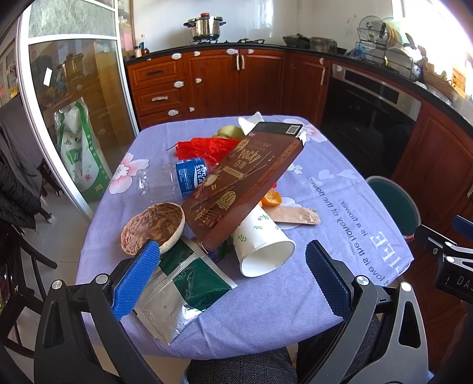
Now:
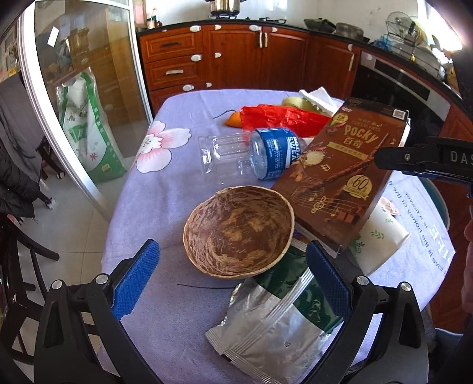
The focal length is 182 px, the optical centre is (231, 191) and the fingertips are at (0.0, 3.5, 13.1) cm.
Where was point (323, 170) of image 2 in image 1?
[211, 189]
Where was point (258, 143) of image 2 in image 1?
[173, 173]
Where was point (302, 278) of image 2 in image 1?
[181, 264]
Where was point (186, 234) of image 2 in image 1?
[125, 232]
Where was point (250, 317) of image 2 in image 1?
[150, 286]
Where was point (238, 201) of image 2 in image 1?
[162, 213]
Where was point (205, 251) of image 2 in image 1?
[136, 244]
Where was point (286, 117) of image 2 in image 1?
[209, 147]
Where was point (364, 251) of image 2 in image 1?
[236, 251]
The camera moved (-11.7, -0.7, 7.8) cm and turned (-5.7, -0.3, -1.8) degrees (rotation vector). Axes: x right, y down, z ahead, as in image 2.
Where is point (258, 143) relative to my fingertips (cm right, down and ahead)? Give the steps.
Match in image 1: (173, 173)
Lens distortion: small
Without the rotation = (173, 173) rotated by (5.7, 0.3, 1.8) degrees = (174, 153)
Disparity in x = 174 - 258 = -84 px
Pixels from centre = 174 - 231 = -57 px
Depth = (focal length × move right - pixels from centre × move ahead) / disparity = (182 × (-11.7) - (-57) × 7.8) / (-84) = (-2129.4 - (-444.6)) / (-84) = -1684.8 / (-84) = 20.1 cm
Right of the camera ≈ 3.1 cm
Down from the camera ≈ -5.5 cm
Offset = (right, down, depth) - fingertips = (3.1, -5.5, 20.1) - (0.0, 3.5, 13.1) = (3.1, -9.0, 7.0) cm
If I closed now, would that point be between the fingertips? no
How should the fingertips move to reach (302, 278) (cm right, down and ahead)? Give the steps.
Match in image 1: (181, 264)
Lens distortion: too large to triangulate
Estimated depth ≈ 12.8 cm
Right of the camera ≈ 5.8 cm
Down from the camera ≈ 7.1 cm
Offset = (right, down, depth) - fingertips = (5.8, 7.1, 12.8) - (0.0, 3.5, 13.1) = (5.8, 3.6, -0.3) cm
If I closed now, would that point be between the fingertips? no
